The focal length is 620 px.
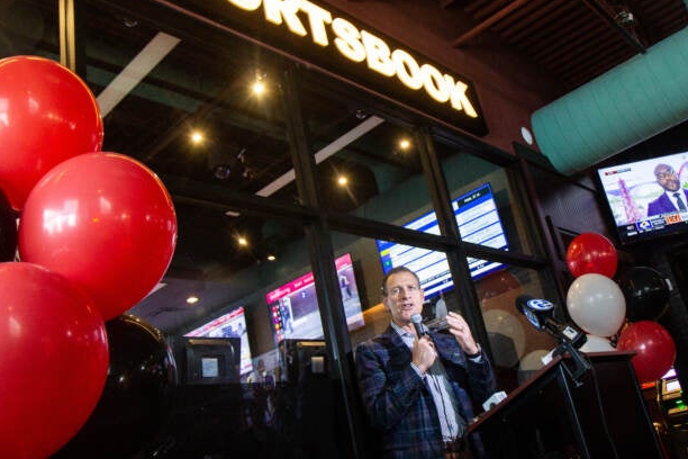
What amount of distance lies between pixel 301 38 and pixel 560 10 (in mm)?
3432

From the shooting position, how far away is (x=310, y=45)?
3553mm

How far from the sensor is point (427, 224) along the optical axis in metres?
4.10

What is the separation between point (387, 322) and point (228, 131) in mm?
1379

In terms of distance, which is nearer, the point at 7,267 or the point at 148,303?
the point at 7,267

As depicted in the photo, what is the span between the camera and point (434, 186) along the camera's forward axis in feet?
13.8

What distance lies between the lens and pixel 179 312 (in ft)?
8.94

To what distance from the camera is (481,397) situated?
2850 millimetres

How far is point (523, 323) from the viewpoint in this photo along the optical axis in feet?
15.6

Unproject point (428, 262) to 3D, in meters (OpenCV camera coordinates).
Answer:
(0.56, 0.22, 4.05)

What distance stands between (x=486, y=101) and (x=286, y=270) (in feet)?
9.56

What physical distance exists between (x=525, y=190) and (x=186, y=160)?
3217mm

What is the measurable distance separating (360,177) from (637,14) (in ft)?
13.0

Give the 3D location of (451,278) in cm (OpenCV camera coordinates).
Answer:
(70, 32, 400)

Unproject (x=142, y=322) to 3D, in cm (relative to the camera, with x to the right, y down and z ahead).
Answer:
(-50, 23, 158)

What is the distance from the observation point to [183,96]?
3244mm

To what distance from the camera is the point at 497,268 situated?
467 cm

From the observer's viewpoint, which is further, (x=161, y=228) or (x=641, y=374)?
(x=641, y=374)

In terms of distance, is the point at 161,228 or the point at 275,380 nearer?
the point at 161,228

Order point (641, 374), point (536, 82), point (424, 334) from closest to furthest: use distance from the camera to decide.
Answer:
point (424, 334) < point (641, 374) < point (536, 82)

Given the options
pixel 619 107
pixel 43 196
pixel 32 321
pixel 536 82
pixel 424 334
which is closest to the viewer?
pixel 32 321

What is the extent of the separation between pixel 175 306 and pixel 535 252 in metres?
3.18

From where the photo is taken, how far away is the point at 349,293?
335cm
